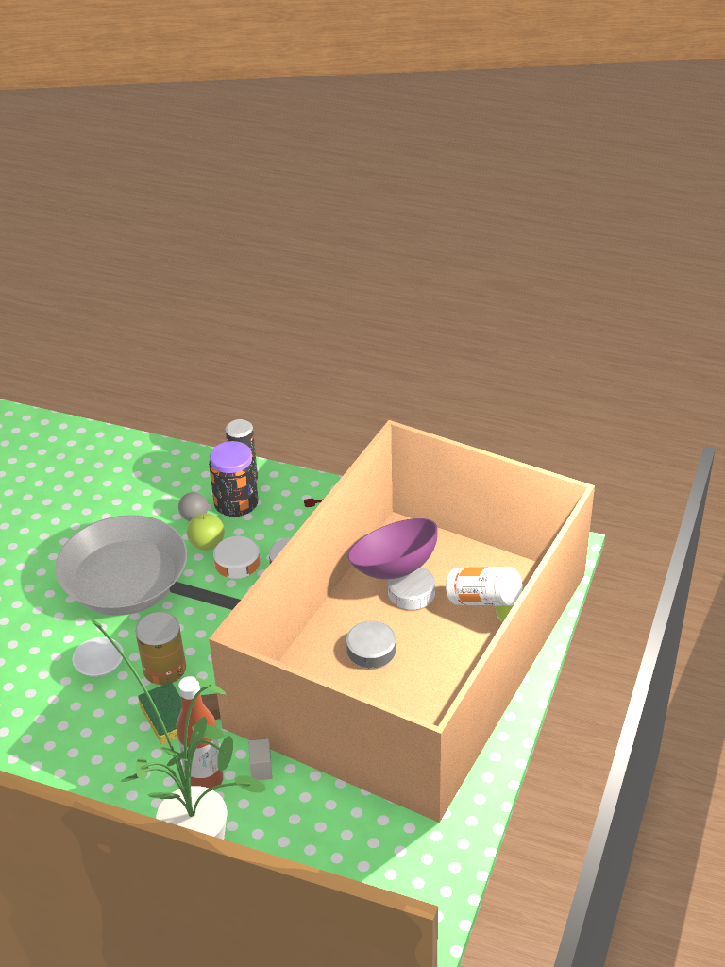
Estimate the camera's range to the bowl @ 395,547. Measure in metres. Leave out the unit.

2.56

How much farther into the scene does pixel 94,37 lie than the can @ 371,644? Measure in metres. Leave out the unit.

2.94

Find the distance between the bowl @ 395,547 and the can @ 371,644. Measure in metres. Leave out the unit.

0.23

